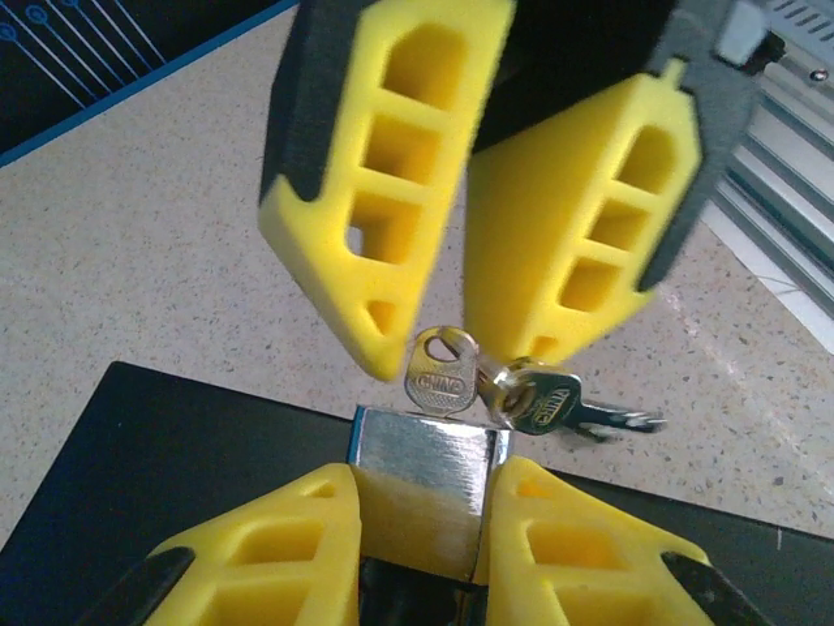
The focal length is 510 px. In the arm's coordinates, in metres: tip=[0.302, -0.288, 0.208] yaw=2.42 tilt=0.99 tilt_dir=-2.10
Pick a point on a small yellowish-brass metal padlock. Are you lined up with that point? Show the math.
Small yellowish-brass metal padlock: at (420, 462)
Spot straight below the gripper: (423, 498)
Gap right in the image ≈ 0.001 m
Gap up in the image ≈ 0.005 m
Image right, in the arm's axes = (cos(yaw), sin(yaw)) = (cos(2.42), sin(2.42)) = (-0.751, 0.661)
Image up, in the arm's axes = (-sin(yaw), cos(yaw)) = (-0.661, -0.751)
Move = gap right × image right + gap up × image up = 0.001 × (-0.751, 0.661) + 0.005 × (-0.661, -0.751) = (-0.004, -0.003) m
New position = tip + move = (0.302, -0.288) + (-0.004, -0.003) = (0.298, -0.291) m
Length of the move = √((-0.004)² + (-0.003)²) = 0.005 m
Lined up (within 0.02 m)? 0.005 < 0.02, so yes
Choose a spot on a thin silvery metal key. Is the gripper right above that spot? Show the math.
Thin silvery metal key: at (442, 373)
Spot straight below the gripper: (423, 498)
Gap right in the image ≈ 0.005 m
Gap up in the image ≈ 0.022 m
Image right, in the arm's axes = (cos(yaw), sin(yaw)) = (cos(2.42), sin(2.42)) = (-0.751, 0.661)
Image up, in the arm's axes = (-sin(yaw), cos(yaw)) = (-0.661, -0.751)
Move = gap right × image right + gap up × image up = 0.005 × (-0.751, 0.661) + 0.022 × (-0.661, -0.751) = (-0.018, -0.013) m
New position = tip + move = (0.302, -0.288) + (-0.018, -0.013) = (0.284, -0.301) m
Length of the move = √((-0.018)² + (-0.013)²) = 0.022 m
Lined up (within 0.02 m)? 0.022 ≥ 0.02, so no
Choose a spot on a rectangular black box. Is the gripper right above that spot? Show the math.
Rectangular black box: at (171, 471)
Spot straight below the gripper: (423, 498)
Gap right in the image ≈ -0.074 m
Gap up in the image ≈ 0.011 m
Image right, in the arm's axes = (cos(yaw), sin(yaw)) = (cos(2.42), sin(2.42)) = (-0.751, 0.661)
Image up, in the arm's axes = (-sin(yaw), cos(yaw)) = (-0.661, -0.751)
Move = gap right × image right + gap up × image up = -0.074 × (-0.751, 0.661) + 0.011 × (-0.661, -0.751) = (0.048, -0.057) m
New position = tip + move = (0.302, -0.288) + (0.048, -0.057) = (0.350, -0.345) m
Length of the move = √(0.048² + (-0.057)²) = 0.075 m
Lined up (within 0.02 m)? 0.075 ≥ 0.02, so no
